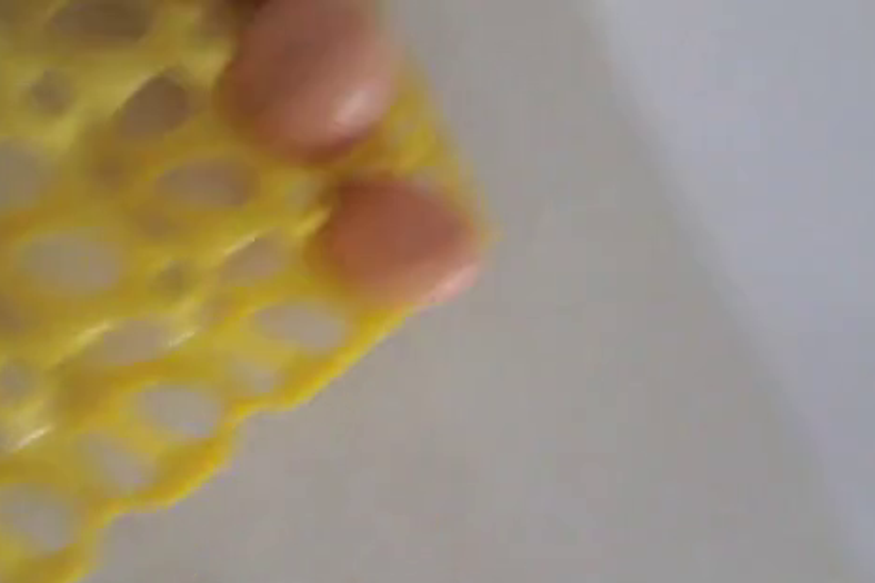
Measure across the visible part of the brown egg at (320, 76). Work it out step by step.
True size ≈ 4.2 cm
Edge pixels: (242, 38), (387, 110)
Apparent size = sqrt((387 - 242)^2 + (110 - 38)^2) = 162 px
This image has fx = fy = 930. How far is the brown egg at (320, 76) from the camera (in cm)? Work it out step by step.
Distance from the camera = focal length * true size / apparent size = 930 * 4.2 / 162 = 24.1 cm
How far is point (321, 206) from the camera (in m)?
0.265
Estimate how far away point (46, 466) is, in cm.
24.3
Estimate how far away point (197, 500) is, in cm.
28.0
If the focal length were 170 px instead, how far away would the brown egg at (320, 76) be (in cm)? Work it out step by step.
Distance from the camera = focal length * true size / apparent size = 170 * 4.2 / 162 = 4.4 cm
